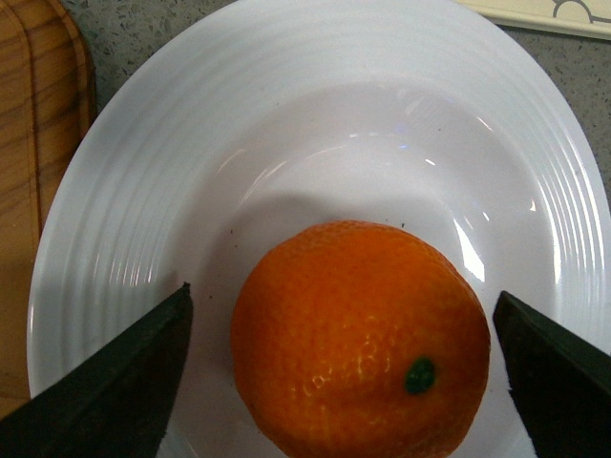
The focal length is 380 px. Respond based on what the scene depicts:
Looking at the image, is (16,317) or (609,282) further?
(609,282)

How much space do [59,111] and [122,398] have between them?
89 millimetres

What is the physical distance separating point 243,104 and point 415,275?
0.070 meters

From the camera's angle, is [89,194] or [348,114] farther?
[348,114]

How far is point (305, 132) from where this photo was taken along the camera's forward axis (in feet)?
0.426

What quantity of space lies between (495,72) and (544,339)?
0.106m

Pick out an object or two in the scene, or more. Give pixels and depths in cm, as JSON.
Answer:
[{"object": "plate", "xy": [123, 190], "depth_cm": 10.0}, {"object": "wooden board", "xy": [30, 190], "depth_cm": 10.9}, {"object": "orange", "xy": [358, 339], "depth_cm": 8.4}]

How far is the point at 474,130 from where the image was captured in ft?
0.487

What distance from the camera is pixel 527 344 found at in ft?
0.287

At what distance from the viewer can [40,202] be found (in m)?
0.110

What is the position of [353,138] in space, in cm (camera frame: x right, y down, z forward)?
(1.8, -3.6, 14.1)

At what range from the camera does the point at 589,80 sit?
209mm

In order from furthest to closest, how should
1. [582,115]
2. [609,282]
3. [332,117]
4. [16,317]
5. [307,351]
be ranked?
1. [582,115]
2. [609,282]
3. [332,117]
4. [16,317]
5. [307,351]

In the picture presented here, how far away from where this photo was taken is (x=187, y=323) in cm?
9.5

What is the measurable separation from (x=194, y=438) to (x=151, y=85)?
100 mm

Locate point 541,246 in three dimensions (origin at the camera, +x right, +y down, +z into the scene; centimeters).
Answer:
(9.8, 0.5, 15.7)

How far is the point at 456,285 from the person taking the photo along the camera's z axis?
0.097m

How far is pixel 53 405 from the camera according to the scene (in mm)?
62
